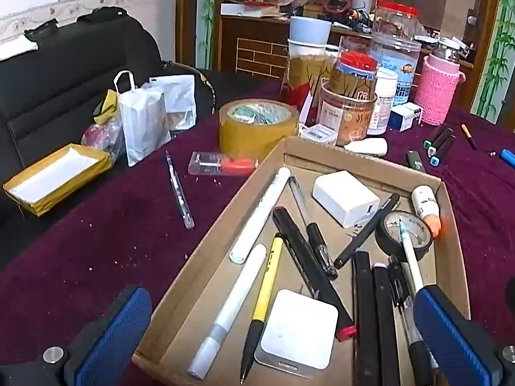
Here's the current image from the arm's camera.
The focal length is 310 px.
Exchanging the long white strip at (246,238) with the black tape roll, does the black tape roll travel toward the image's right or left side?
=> left
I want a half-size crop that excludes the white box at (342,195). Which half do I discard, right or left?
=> right
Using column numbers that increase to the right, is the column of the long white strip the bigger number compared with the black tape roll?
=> no
